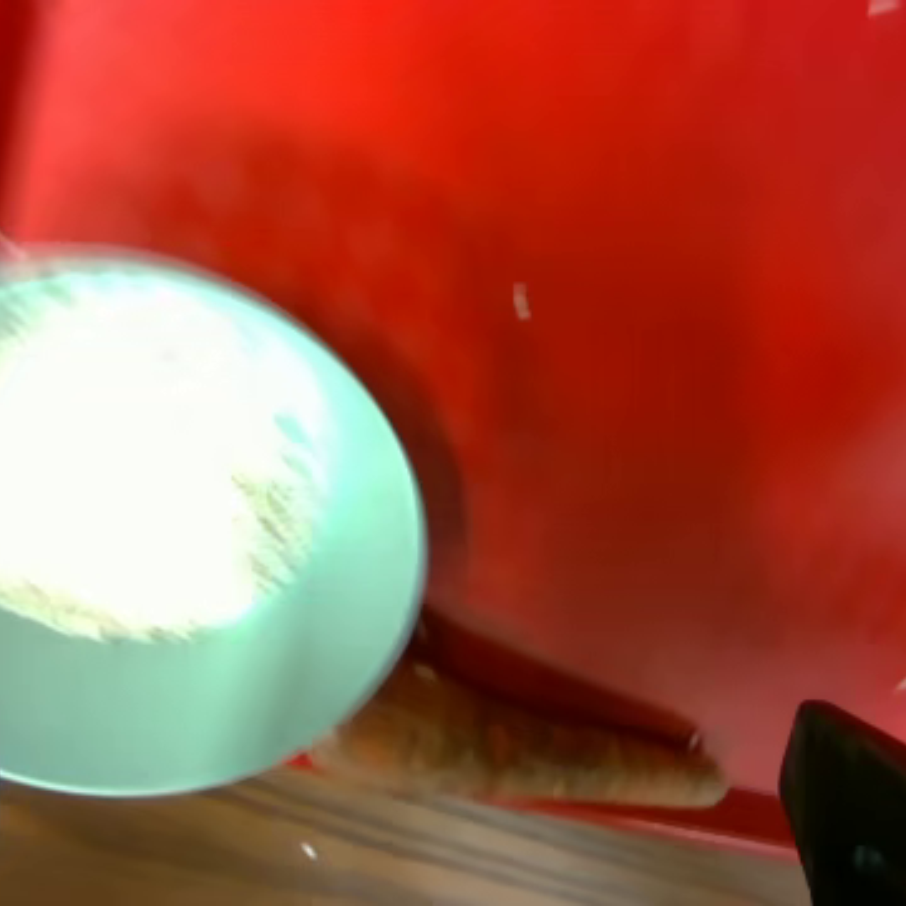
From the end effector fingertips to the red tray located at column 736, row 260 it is 0.16m.
